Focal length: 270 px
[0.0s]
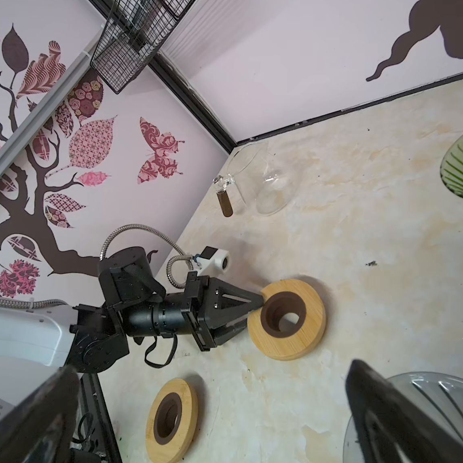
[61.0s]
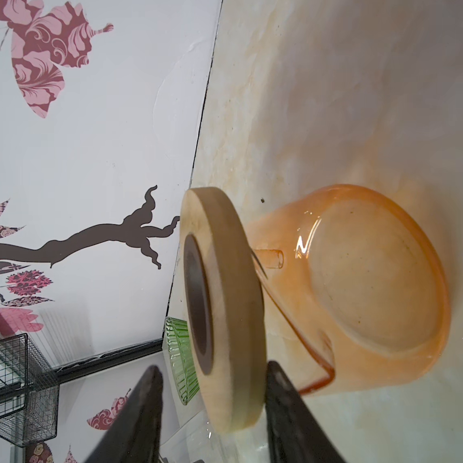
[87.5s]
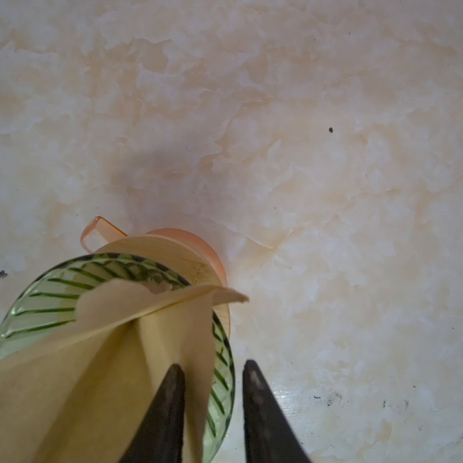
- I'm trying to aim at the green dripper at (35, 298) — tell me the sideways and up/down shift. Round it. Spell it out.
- Seven centimetres to the left, two centimetres up.
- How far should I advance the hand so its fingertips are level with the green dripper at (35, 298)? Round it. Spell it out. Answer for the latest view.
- Two centimetres.
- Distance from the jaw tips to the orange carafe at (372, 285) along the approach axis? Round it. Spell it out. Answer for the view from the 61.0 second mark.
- Six centimetres.
